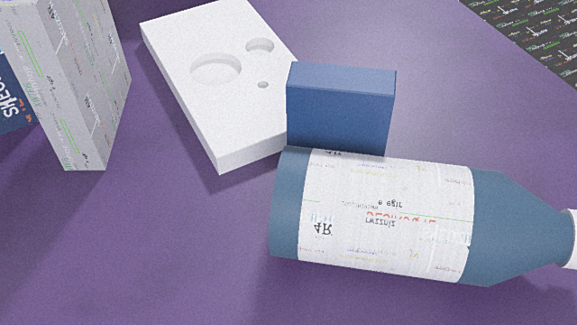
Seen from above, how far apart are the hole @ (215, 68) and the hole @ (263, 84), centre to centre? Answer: 3.9 centimeters
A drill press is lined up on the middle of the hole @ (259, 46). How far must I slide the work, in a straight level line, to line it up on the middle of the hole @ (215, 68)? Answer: 4.0 centimeters
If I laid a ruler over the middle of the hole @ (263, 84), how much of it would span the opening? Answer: 0.8 centimeters
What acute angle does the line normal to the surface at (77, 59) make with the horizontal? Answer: 0°
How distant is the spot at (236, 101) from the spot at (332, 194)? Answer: 13.2 centimeters
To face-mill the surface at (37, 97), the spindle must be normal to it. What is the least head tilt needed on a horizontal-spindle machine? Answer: 0°
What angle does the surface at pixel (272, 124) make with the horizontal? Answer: 0°
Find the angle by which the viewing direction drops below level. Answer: 49°
